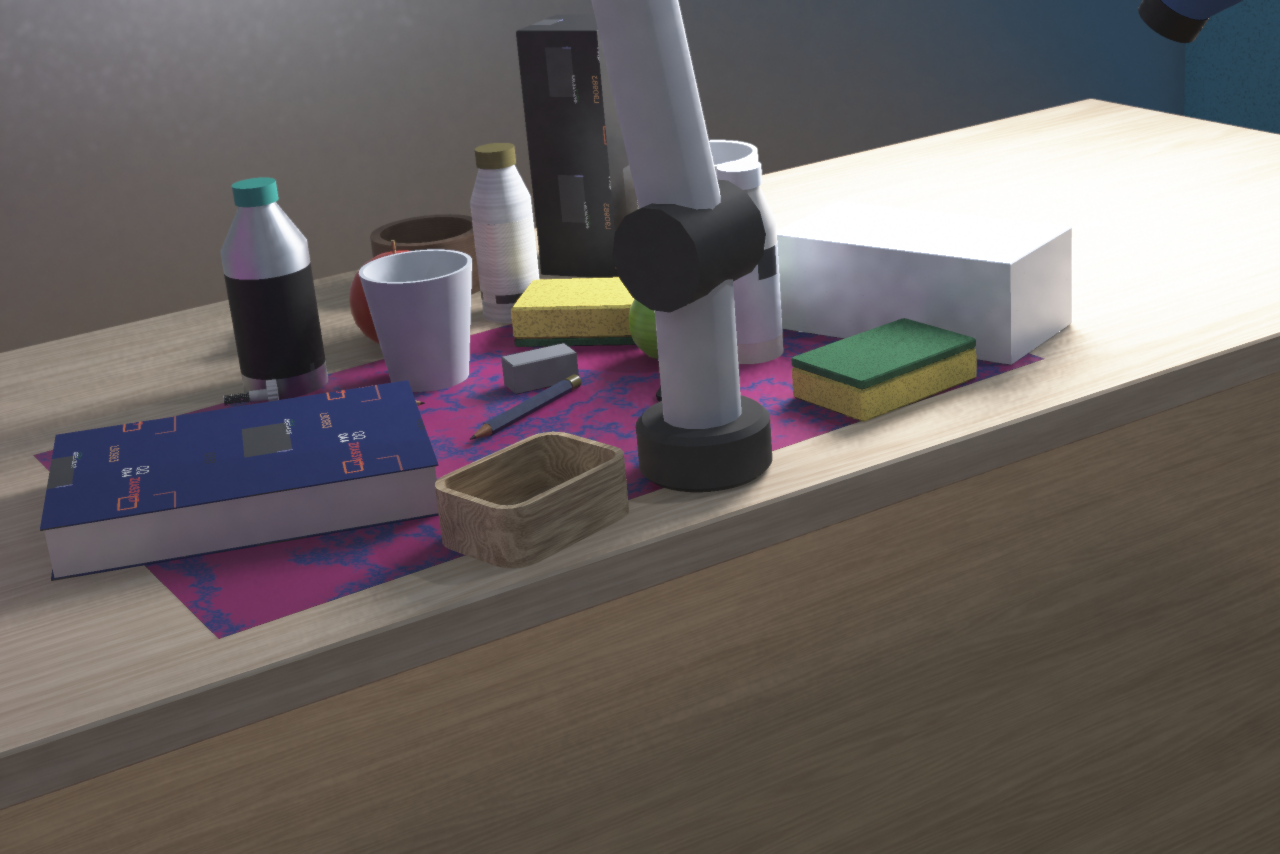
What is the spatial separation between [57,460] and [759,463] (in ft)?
1.407

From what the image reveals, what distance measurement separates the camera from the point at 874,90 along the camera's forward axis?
425.4cm

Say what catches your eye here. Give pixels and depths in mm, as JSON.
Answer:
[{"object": "book", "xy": [237, 479], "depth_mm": 1083}, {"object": "tray", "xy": [540, 515], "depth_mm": 1014}]

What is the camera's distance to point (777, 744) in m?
2.432

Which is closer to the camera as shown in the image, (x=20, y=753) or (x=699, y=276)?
(x=20, y=753)

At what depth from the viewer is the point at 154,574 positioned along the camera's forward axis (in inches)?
41.21

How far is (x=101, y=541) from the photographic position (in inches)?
41.34

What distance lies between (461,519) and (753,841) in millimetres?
1307

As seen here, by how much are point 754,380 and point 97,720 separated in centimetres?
52.5

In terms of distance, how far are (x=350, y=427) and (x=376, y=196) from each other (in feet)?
9.366

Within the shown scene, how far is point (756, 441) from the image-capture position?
1090mm

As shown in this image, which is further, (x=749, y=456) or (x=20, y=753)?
(x=749, y=456)

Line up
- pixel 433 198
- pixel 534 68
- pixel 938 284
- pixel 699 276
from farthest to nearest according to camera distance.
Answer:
pixel 433 198, pixel 534 68, pixel 938 284, pixel 699 276

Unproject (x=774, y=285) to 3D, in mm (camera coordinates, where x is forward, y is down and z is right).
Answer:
(1277, -97, 93)

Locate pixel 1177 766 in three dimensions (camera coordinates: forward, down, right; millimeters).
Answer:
(2308, 423, 669)

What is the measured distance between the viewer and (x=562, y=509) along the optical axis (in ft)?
3.368

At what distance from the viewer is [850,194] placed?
1.684 m

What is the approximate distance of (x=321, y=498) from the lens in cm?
107.1
